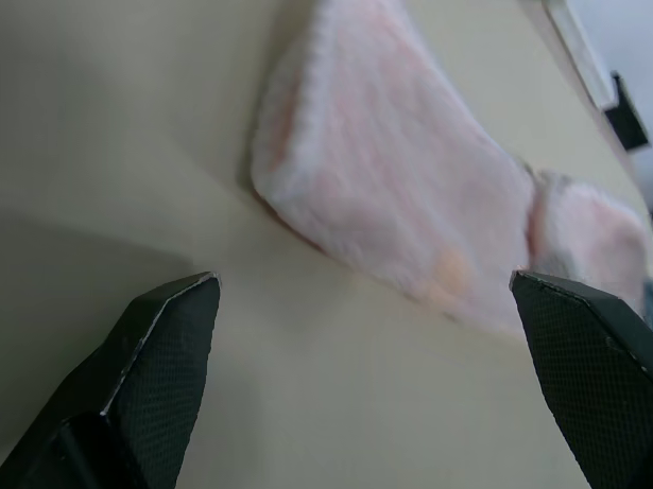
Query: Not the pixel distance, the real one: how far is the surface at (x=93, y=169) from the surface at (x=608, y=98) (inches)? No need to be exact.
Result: 31 inches
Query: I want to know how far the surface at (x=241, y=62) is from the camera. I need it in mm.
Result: 127 millimeters
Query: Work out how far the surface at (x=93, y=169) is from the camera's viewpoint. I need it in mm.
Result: 91 millimeters
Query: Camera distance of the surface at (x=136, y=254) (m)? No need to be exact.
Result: 0.09 meters
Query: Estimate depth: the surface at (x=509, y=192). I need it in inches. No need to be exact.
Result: 9 inches
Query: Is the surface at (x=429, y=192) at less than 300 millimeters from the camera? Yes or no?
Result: Yes
